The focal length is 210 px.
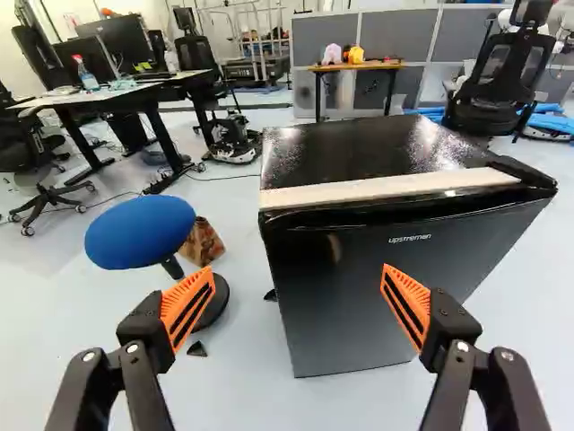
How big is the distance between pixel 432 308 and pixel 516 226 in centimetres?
37.9

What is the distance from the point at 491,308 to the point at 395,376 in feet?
1.898

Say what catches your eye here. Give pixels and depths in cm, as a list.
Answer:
- floor (259,399): 77.6 cm
- blue stool (140,233): 58.5 cm

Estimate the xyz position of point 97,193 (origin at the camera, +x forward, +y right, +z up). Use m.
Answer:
(2.129, -2.011, 0.307)

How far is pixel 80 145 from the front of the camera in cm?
223.6

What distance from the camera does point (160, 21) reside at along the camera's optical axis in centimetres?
607.9

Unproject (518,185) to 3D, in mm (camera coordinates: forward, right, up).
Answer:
(323, 343, 59)

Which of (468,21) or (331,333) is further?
(468,21)

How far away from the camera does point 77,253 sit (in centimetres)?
147.5

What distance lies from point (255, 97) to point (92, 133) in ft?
10.382

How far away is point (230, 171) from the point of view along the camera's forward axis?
2.200 metres

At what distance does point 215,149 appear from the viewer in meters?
2.294

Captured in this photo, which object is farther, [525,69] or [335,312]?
[525,69]

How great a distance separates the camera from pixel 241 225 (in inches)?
60.19

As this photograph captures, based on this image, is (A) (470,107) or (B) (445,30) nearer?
(A) (470,107)

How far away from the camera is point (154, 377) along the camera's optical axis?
0.303 ft

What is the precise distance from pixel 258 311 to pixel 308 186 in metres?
0.859

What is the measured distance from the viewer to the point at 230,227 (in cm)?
152.2
